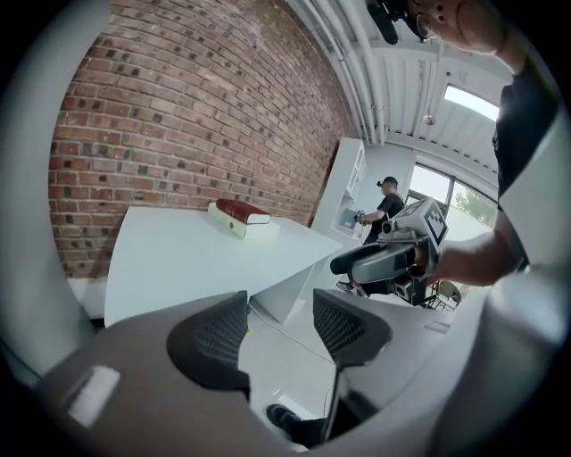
Determine whether the desk near x=196, y=258 is located at a distance greater than 24 centimetres from the camera. Return a boolean. -> true
The spot at pixel x=341, y=328 is how far from the camera? -> 6.3 centimetres
Camera distance of the spot at pixel x=198, y=173? -> 60.8 centimetres
distance camera the spot at pixel x=310, y=130 -> 109.0 centimetres
How far does the spot at pixel x=161, y=236 lie from the point of view of this shot? -> 33.5 centimetres
